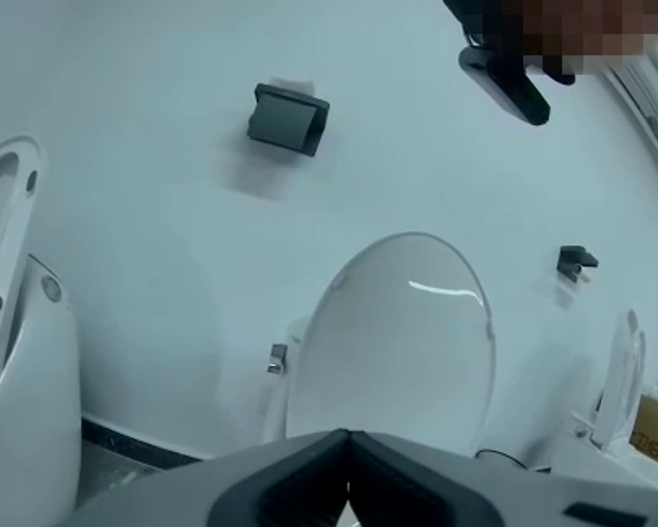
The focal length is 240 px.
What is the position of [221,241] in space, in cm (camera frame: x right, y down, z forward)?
(-26.6, -6.0, 59.7)

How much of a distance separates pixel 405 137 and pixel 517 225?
1.571ft

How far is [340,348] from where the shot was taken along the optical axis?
1.086 feet

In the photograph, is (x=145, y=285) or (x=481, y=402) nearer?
(x=481, y=402)

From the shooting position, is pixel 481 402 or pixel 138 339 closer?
pixel 481 402

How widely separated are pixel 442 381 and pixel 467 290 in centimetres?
16.4

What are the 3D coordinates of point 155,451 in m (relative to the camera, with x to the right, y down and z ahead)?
(-0.550, 0.541, 0.524)

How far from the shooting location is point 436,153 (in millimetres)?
682

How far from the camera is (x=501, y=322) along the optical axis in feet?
2.306

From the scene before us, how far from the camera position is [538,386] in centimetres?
73.7

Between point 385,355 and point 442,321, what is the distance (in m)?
0.115

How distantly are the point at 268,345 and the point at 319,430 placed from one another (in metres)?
0.327

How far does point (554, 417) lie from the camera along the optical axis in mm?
763

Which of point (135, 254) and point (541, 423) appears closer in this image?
point (135, 254)

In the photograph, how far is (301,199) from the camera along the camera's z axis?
62.5 centimetres

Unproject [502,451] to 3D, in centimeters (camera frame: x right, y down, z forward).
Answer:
(75.0, 77.2, 70.3)

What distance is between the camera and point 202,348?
57.4 cm

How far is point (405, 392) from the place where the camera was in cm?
33.7

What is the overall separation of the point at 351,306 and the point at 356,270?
5.3 centimetres

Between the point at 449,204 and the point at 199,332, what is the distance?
0.777 m

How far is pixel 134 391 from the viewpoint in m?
0.542

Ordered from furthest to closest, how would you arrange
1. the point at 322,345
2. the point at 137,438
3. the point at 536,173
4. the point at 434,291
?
the point at 536,173 > the point at 137,438 > the point at 434,291 > the point at 322,345

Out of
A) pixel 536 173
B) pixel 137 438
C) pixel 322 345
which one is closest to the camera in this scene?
pixel 322 345
